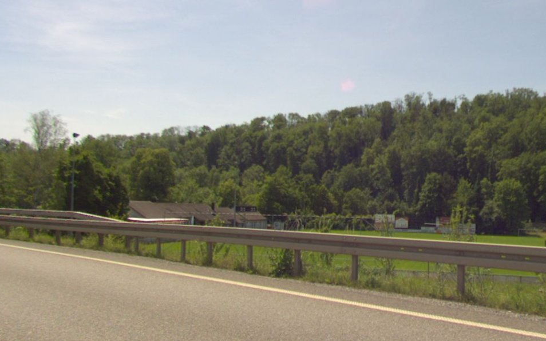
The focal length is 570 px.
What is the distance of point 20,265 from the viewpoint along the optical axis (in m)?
12.8

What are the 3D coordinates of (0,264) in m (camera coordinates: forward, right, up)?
(13.02, -5.53, -1.90)

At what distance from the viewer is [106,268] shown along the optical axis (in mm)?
11851

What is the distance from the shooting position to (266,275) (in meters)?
56.5

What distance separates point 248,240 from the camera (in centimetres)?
1097

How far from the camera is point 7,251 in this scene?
16.1m

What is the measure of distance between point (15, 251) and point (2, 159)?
6853 centimetres

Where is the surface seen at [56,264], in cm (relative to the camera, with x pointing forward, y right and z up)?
(1269, -433, -188)

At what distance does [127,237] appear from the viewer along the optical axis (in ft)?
47.1

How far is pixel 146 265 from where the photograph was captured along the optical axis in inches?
477

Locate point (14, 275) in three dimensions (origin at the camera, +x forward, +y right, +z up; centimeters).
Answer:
(1115, -451, -183)

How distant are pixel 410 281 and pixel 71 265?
43.5m

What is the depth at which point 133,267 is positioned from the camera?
1170 centimetres

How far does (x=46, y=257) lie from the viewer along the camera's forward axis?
14.4m
